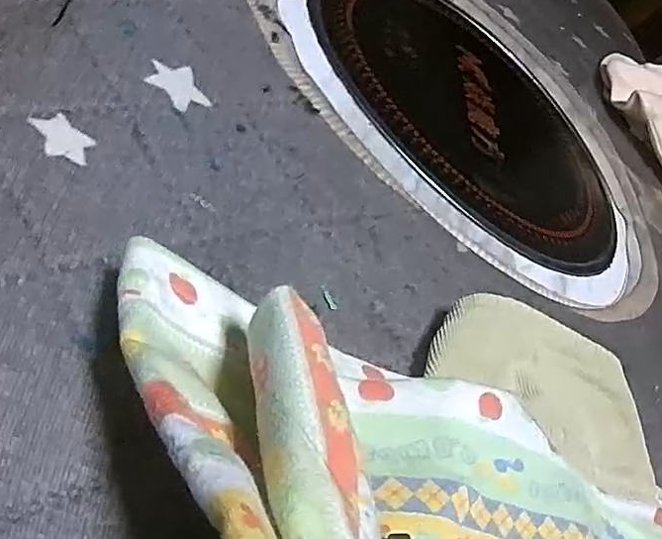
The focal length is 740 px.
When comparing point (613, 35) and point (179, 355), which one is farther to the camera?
point (613, 35)

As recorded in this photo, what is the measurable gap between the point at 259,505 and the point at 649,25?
127.85 inches

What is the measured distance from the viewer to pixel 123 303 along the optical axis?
6.68 inches

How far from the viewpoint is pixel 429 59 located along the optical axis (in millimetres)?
409

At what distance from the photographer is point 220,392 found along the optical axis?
0.534 ft

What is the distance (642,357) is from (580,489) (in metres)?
0.166

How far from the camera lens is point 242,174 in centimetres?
24.4

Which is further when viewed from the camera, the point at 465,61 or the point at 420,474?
the point at 465,61

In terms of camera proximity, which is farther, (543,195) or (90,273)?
(543,195)

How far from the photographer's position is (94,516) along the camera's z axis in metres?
0.147

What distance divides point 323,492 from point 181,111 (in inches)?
6.05

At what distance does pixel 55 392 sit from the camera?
0.522ft

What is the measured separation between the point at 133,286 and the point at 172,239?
39 millimetres

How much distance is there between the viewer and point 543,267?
0.350 m

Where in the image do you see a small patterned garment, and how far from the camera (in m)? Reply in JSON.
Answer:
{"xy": [493, 481], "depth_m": 0.194}

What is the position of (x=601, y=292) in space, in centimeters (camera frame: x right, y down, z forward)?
(14.3, 1.0, 37.4)

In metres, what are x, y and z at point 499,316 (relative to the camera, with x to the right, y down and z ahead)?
(0.061, 0.016, 0.263)

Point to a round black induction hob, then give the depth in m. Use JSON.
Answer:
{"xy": [463, 113], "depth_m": 0.394}

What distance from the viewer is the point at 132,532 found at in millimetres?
150
